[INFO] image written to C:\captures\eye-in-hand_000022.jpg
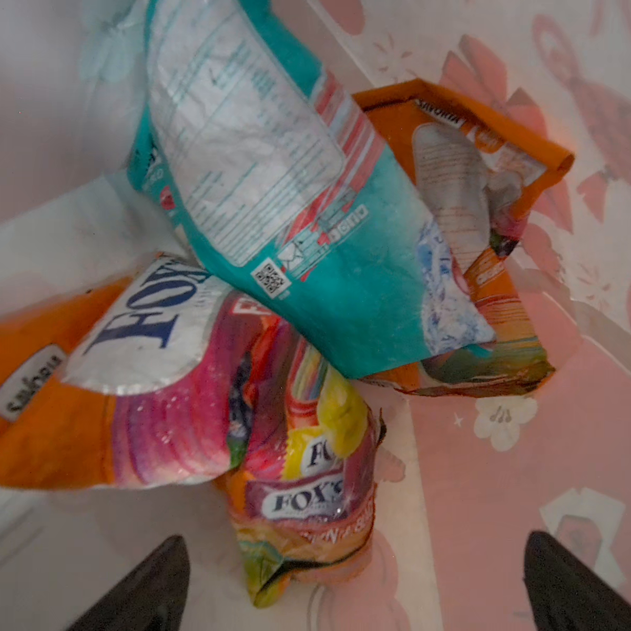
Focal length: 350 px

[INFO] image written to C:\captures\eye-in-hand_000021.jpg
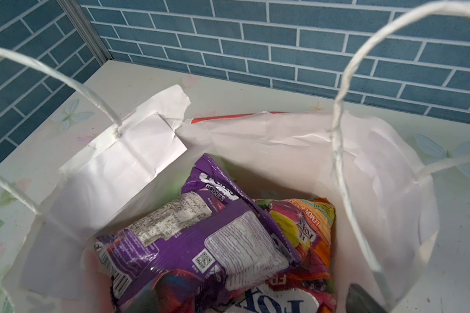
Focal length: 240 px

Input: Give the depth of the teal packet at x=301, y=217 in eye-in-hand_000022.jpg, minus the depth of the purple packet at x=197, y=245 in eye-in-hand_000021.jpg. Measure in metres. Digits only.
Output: -0.056
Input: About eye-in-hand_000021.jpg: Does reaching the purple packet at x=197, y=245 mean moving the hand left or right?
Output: left
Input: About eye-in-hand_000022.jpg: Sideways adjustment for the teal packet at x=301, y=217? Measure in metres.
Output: left by 0.016
